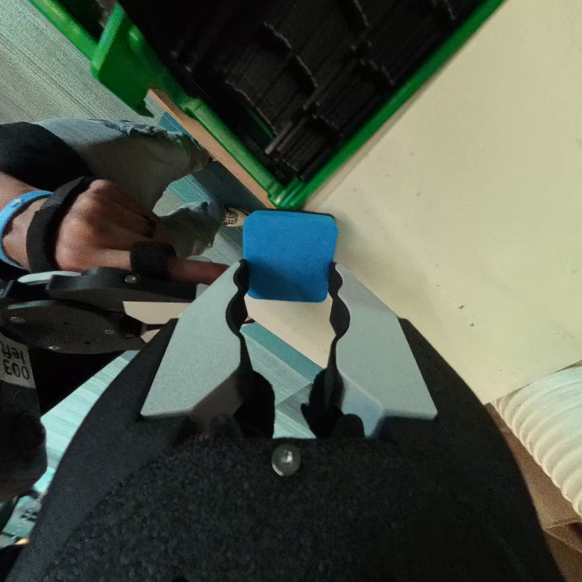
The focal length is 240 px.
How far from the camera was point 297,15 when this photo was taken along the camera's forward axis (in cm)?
11.2

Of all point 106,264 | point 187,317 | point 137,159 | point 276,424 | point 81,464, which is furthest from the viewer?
point 276,424

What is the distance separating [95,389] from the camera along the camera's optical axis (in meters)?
2.152

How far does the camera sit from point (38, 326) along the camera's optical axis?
14.4 centimetres

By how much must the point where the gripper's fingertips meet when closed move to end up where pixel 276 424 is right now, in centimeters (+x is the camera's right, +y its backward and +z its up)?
(-13.9, -216.6, -128.6)

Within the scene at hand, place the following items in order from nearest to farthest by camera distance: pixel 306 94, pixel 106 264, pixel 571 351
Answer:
pixel 306 94 → pixel 106 264 → pixel 571 351

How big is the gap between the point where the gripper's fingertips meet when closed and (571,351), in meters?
0.227

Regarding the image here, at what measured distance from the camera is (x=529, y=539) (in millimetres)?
43

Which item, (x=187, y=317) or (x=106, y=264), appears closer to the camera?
(x=187, y=317)

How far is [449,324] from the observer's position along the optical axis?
178mm

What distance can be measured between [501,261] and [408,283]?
0.056m

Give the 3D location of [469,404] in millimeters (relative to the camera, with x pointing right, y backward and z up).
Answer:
(47, -64, -30)

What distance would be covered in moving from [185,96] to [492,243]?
0.699ft

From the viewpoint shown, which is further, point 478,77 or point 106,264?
point 106,264

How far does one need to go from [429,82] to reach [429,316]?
0.442 feet

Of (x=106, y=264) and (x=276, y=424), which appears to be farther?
(x=276, y=424)

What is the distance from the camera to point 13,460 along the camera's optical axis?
109 mm

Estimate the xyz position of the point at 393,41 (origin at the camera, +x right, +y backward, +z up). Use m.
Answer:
(0.048, -0.114, 0.117)

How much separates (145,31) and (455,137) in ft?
0.474

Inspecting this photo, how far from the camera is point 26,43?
1056 millimetres

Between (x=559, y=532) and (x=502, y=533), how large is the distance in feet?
1.050

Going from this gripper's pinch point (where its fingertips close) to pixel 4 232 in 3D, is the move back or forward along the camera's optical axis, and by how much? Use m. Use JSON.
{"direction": "forward", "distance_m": 0.030}

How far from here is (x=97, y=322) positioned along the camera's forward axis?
0.151m

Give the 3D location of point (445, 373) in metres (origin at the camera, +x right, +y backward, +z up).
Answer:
(0.045, -0.071, -0.024)

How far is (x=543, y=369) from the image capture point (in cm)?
19.6

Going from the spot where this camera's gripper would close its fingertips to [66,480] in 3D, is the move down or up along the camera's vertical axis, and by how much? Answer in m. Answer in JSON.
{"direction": "down", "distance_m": 0.054}

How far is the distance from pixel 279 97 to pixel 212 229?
0.997 meters
